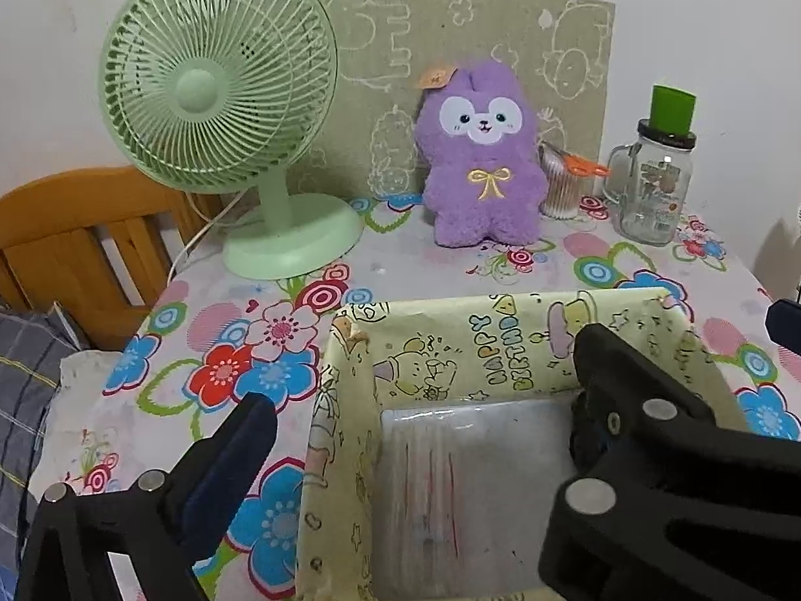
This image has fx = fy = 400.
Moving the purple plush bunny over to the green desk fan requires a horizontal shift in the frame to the left.
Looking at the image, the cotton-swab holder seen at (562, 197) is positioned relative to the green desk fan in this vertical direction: down.
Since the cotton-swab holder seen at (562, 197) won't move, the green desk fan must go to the right in the image to meet it.
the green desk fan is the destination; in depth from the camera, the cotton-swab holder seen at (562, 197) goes closer
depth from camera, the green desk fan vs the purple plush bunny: closer
